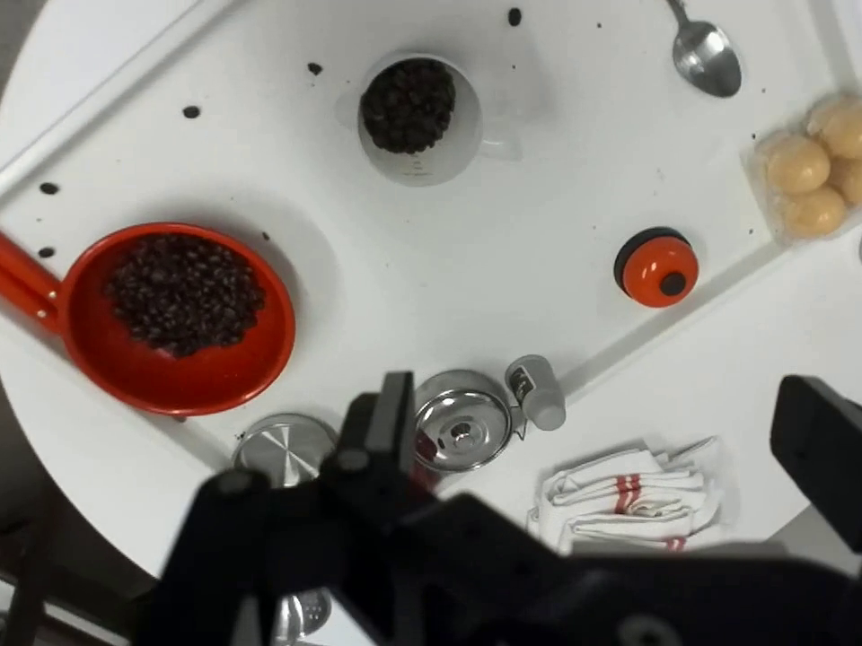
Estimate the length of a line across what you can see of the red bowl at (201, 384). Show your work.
Physical size ~ 17.0 cm
Opposite edges: (60, 318), (294, 318)
Size in pixels = 294 - 60 = 234 px
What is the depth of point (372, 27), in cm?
46.1
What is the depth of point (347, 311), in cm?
57.5
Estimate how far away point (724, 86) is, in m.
0.513
